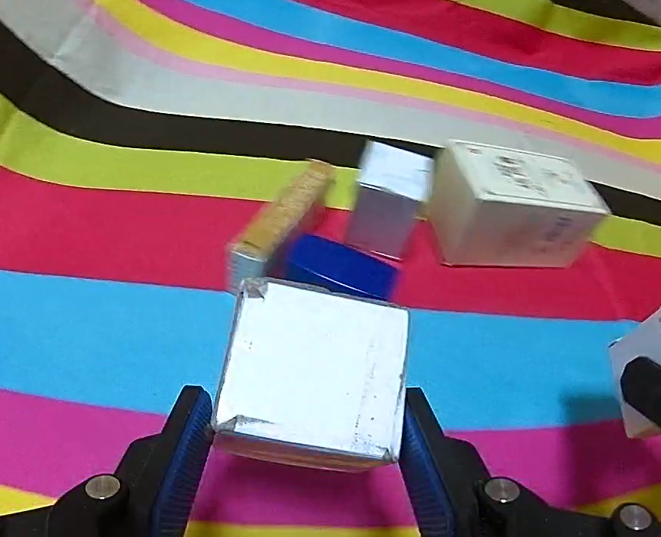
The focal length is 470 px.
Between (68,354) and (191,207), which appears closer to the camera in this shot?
(68,354)

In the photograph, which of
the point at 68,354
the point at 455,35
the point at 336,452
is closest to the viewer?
the point at 336,452

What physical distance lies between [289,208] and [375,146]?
6.0 cm

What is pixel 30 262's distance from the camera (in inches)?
7.84

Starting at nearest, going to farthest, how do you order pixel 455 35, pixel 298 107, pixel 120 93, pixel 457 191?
pixel 457 191
pixel 120 93
pixel 298 107
pixel 455 35

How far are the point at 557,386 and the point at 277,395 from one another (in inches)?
6.70

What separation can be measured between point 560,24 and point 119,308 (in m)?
0.613

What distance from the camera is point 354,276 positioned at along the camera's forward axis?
0.644 feet

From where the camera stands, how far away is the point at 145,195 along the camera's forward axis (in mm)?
245

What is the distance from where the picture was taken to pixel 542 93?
0.478 metres

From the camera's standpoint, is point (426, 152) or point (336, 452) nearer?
point (336, 452)

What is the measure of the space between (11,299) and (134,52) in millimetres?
227

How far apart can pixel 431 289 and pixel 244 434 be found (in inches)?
6.36

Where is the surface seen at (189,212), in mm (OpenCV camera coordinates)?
(-75, -30, 243)

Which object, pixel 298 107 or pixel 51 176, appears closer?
pixel 51 176

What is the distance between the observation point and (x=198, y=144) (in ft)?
0.929

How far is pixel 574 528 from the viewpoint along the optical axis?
0.068 meters

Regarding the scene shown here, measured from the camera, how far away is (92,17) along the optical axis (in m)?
0.285

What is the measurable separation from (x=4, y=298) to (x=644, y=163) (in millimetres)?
574

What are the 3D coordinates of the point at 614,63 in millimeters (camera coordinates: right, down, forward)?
(398, -282, 522)

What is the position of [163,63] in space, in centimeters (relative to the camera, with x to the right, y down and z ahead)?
(-13.1, -16.5, 33.3)

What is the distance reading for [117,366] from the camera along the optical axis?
6.95 inches

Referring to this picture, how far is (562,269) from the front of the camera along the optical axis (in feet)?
0.890
